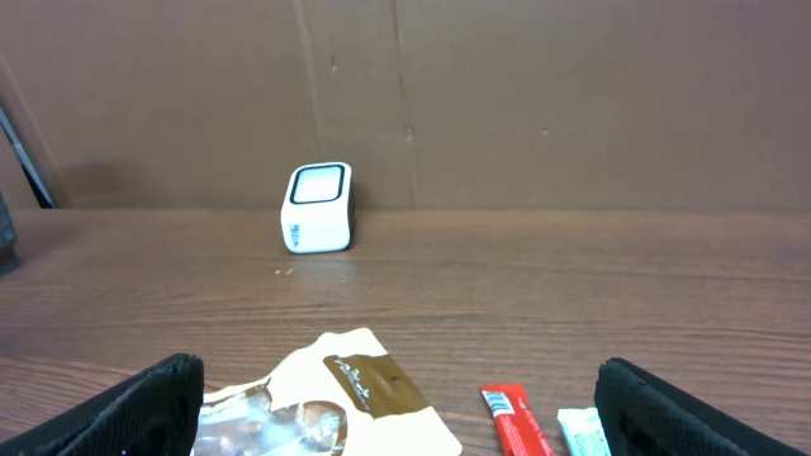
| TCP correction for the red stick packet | 7.8 cm to the right / 16.3 cm down |
